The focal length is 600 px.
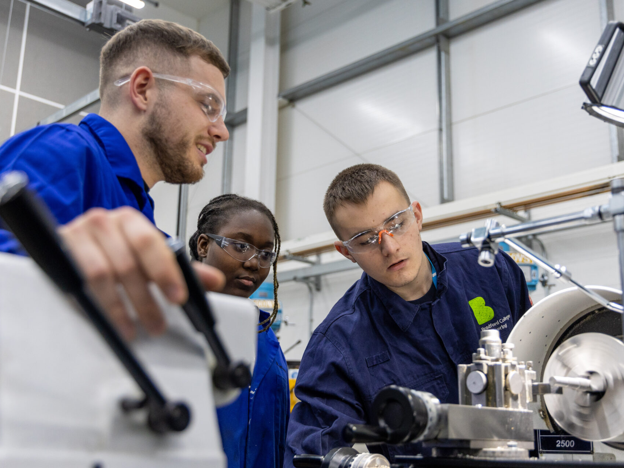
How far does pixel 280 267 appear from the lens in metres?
6.02

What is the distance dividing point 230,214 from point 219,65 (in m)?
0.67

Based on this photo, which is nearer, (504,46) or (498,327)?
(498,327)

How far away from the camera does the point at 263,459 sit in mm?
1560

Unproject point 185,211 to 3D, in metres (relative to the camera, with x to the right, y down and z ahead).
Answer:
(-0.77, -0.13, 3.65)

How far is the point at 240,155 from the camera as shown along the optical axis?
6504 mm

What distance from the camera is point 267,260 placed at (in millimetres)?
1834

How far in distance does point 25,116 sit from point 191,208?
1205 millimetres

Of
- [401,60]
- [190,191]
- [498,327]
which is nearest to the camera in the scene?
[498,327]

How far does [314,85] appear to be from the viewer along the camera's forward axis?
605 cm

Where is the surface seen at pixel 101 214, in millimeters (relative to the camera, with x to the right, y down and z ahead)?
(-155, -14, 441)

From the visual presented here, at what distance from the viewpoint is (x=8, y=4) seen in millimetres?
3785

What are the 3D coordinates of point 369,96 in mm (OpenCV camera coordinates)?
(536, -1278, 5611)

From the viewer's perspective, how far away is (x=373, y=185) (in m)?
1.63

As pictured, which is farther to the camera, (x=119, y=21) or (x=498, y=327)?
(x=119, y=21)

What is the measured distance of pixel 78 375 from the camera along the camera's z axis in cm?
42

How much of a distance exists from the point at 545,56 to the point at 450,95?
0.82 meters

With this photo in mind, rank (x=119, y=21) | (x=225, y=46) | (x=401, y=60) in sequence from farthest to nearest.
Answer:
1. (x=225, y=46)
2. (x=401, y=60)
3. (x=119, y=21)

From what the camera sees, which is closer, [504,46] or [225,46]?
[504,46]

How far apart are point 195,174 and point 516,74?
13.3 feet

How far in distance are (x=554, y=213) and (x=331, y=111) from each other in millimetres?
2536

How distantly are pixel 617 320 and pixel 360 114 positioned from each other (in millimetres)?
4750

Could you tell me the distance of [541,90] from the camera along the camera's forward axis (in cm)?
448
